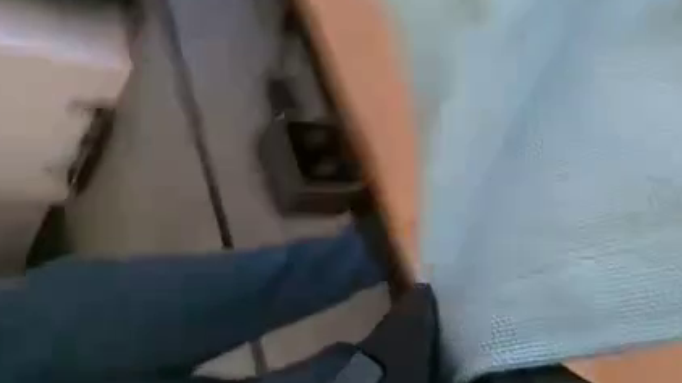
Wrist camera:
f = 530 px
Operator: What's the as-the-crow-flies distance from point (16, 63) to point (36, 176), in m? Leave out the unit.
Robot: 0.61
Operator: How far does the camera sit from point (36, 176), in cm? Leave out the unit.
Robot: 264
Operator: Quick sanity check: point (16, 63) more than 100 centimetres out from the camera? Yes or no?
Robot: yes
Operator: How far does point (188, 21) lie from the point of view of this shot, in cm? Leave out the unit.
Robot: 207
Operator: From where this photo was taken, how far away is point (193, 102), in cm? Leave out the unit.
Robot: 203
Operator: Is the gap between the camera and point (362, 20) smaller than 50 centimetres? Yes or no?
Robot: yes
